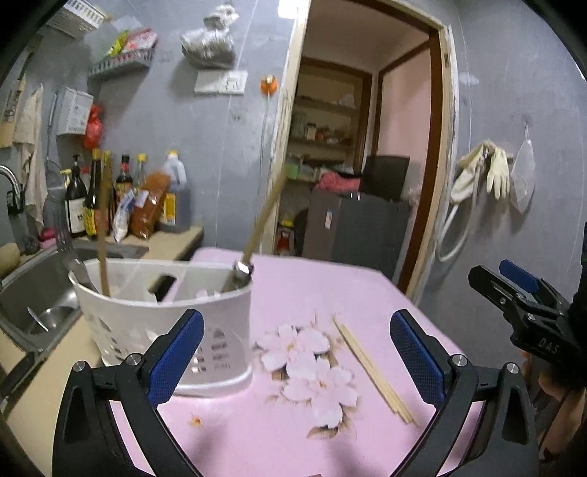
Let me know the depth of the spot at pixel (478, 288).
124 millimetres

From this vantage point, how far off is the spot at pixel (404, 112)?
1251 millimetres

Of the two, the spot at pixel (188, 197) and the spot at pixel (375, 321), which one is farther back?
the spot at pixel (188, 197)

